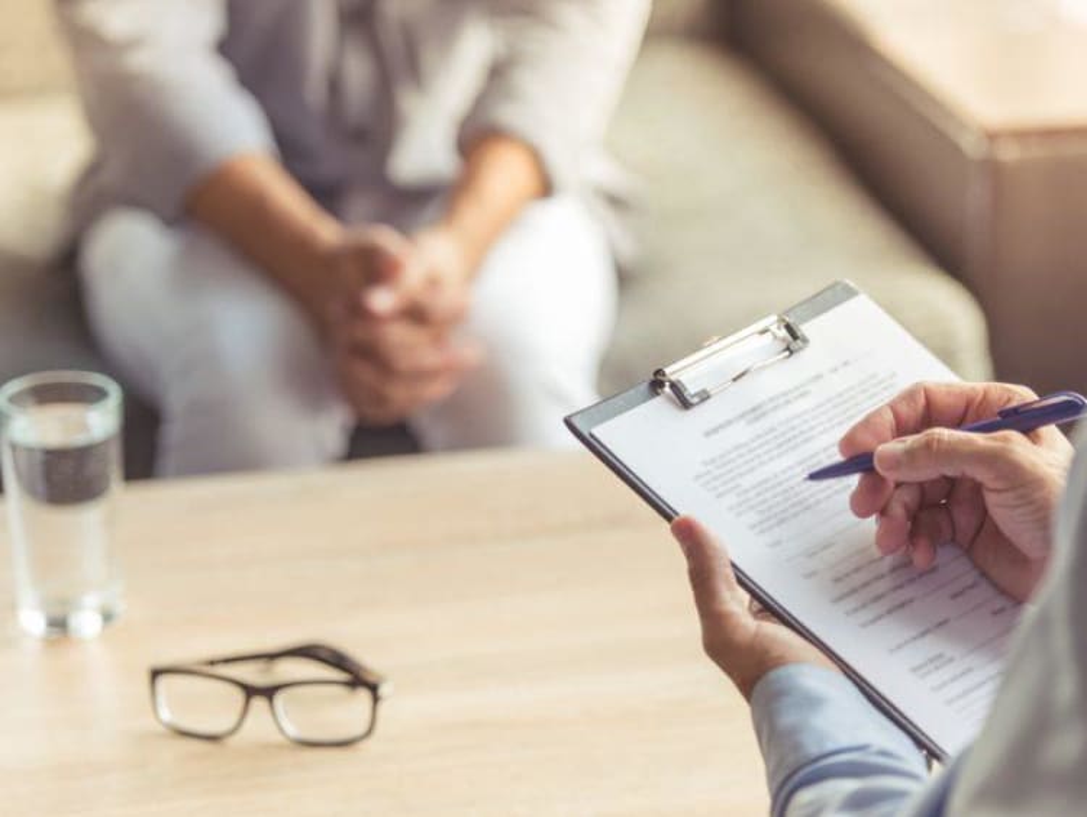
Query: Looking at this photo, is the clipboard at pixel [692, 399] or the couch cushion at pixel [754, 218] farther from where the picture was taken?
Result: couch cushion
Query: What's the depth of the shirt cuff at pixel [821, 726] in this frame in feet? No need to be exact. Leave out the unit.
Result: 5
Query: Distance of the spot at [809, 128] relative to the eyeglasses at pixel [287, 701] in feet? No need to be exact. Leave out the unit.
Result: 5
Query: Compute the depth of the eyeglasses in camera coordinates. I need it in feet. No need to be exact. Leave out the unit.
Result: 6
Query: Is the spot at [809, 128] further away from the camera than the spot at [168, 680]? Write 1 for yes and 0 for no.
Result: 1
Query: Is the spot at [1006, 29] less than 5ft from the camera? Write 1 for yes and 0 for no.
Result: 0
